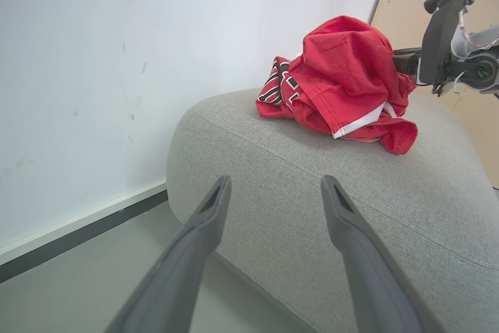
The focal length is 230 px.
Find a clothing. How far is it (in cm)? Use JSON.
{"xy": [349, 85], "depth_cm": 29.8}
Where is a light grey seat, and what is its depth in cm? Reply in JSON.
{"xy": [404, 196], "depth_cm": 27.2}
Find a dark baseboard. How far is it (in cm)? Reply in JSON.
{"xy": [70, 238], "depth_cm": 43.1}
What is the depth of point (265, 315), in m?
0.44
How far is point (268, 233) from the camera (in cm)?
31.9
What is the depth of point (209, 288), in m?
0.45
